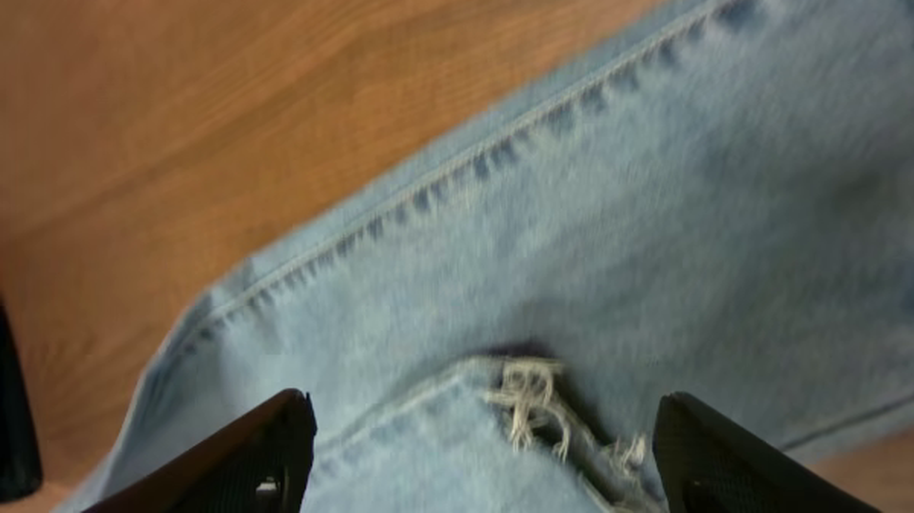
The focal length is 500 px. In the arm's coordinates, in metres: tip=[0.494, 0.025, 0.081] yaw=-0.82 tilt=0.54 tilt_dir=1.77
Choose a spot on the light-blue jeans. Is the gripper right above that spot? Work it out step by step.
Light-blue jeans: pixel (686, 229)
Spot straight below the gripper: (597, 303)
Error right in the picture ≈ 0.027 m
Error up in the picture ≈ 0.028 m
Picture right, in the arm's axes = (cos(yaw), sin(yaw)) = (cos(-0.82), sin(-0.82)) = (0.682, -0.731)
Picture up, in the arm's axes = (-sin(yaw), cos(yaw)) = (0.731, 0.682)
Move = error right * picture right + error up * picture up = 0.027 * (0.682, -0.731) + 0.028 * (0.731, 0.682) = (0.039, -0.001) m
Target = tip + move = (0.494, 0.025) + (0.039, -0.001) = (0.533, 0.024) m
Length of the move = sqrt(0.039^2 + (-0.001)^2) = 0.039 m
Lined up (within 0.02 m)? 0.039 >= 0.02, so no
